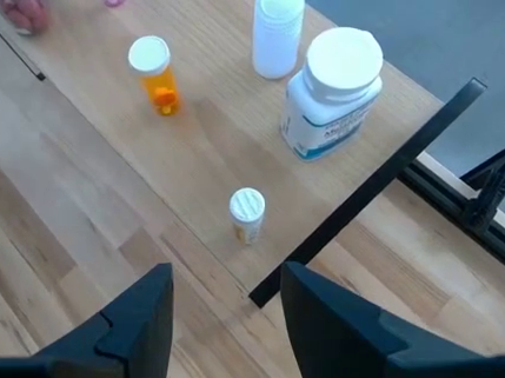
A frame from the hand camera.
Which way, left or right in the camera's view, would the white lid located at (148, 51) move if kicked on the side turned toward the slim translucent white bottle located at (272, 19)?
=> left
Pushing the white lid located at (148, 51) rightward: does that bring it nearer the image centre?
=> yes
